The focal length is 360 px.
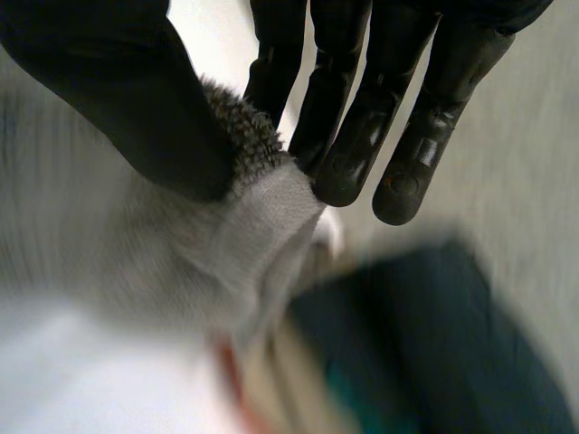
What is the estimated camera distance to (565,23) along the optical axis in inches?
19.47

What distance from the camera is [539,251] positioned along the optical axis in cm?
60.2

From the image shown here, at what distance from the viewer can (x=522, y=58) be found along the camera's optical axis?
0.52 m

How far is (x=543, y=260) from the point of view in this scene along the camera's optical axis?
60.5cm

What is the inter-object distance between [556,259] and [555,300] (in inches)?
3.20

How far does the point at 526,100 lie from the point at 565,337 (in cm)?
43.1

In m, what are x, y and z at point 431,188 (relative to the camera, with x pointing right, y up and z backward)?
(0.256, 0.045, -0.625)

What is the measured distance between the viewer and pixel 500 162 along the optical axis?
576 millimetres

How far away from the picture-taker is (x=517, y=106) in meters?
0.54

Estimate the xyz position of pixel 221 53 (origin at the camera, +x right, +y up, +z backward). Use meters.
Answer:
(-0.077, 0.190, -0.421)

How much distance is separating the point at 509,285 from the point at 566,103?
31.4 cm

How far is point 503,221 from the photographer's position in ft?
1.99

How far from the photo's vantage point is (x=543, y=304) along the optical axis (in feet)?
2.06

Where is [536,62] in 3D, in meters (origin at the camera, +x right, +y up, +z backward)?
(0.366, 0.222, -0.517)

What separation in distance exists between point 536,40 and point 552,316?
0.47 metres

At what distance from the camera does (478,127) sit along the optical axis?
569mm

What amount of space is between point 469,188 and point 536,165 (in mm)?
100

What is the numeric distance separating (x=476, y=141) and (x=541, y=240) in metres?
0.20
